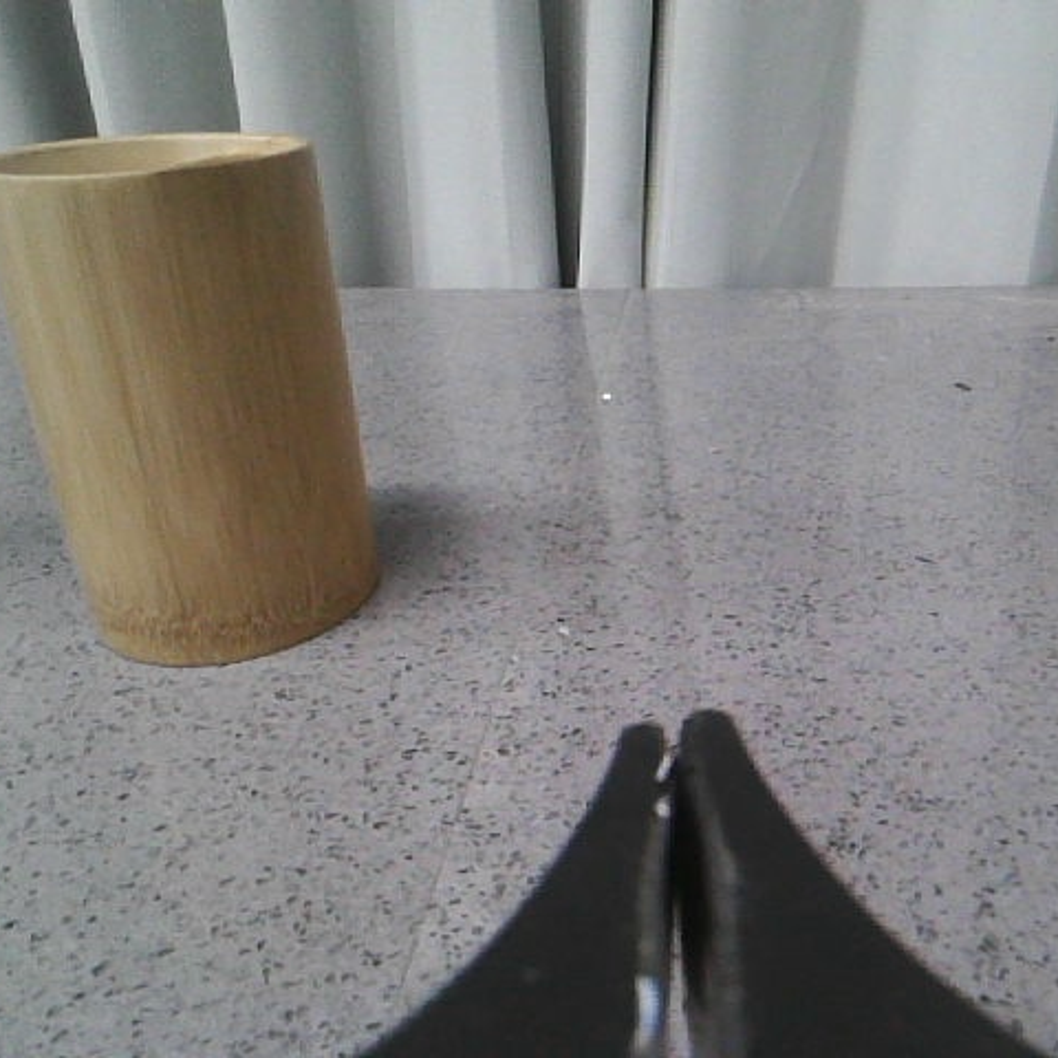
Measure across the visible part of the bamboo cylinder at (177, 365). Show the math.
Physical size ≈ 14.8 cm
Opposite edges: (136, 137), (231, 659)
Size in pixels = √((231 − 136)² + (659 − 137)²) = 531 px
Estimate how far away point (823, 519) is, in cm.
37.1
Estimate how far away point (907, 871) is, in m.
0.22
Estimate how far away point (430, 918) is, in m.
0.21
